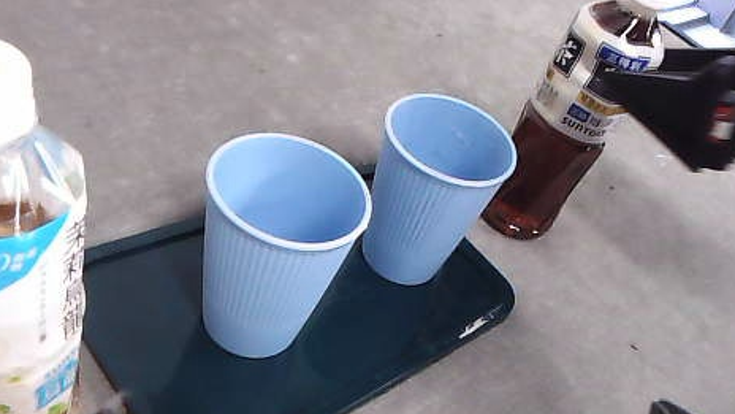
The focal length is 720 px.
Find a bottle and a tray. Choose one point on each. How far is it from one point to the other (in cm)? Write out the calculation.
Bottle: pixel (567, 118), depth ≈ 48.6 cm
Tray: pixel (214, 411), depth ≈ 38.6 cm
Difference across the image ≈ 27.7 cm
Depth difference = 48.6 - 38.6 = 10.0 cm
Distance = sqrt(difference across the image^2 + depth difference^2) = sqrt(27.7^2 + 10.0^2) = 29.4 cm
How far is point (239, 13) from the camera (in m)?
0.669
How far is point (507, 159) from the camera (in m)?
0.444
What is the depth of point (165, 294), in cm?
42.7
